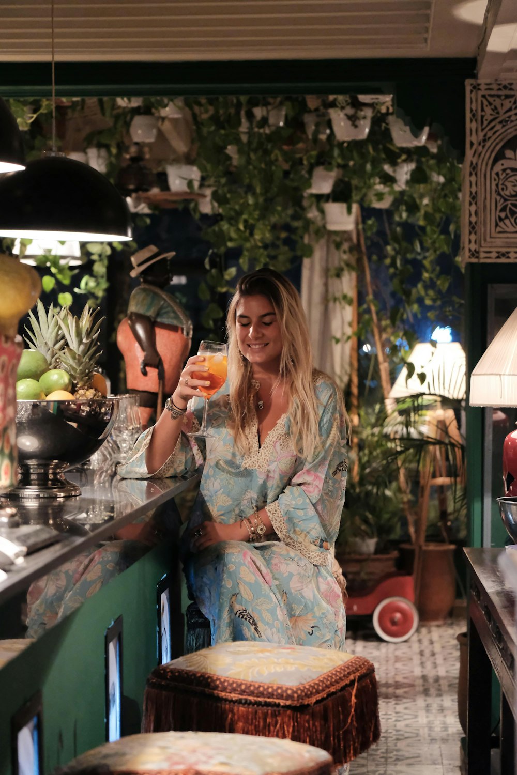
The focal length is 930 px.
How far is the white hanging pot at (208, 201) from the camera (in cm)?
712.5
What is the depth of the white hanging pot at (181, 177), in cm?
619.5
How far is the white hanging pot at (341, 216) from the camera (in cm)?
671.1
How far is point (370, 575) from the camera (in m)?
5.977
